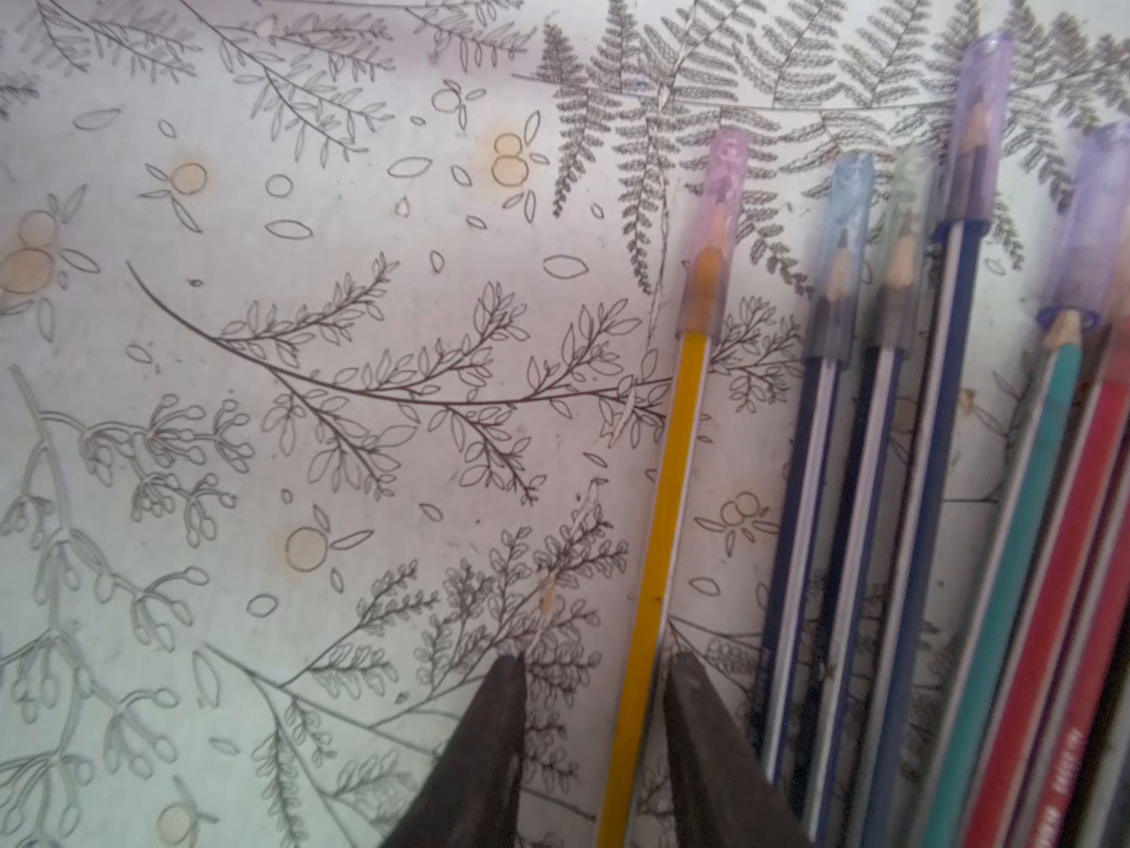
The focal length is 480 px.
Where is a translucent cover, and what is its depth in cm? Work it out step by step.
Location: (726, 166)
Edges: (697, 332), (729, 127)
Span in the image = sqrt((729 - 697)**2 + (332 - 127)**2) = 207 px
Actual span ~ 5.1 cm
Distance = focal length * actual span / span in the image = 480 * 5.1 / 207 = 11.8 cm
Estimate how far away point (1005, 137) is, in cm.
11.9
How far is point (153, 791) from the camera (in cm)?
9.7
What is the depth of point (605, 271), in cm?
11.3
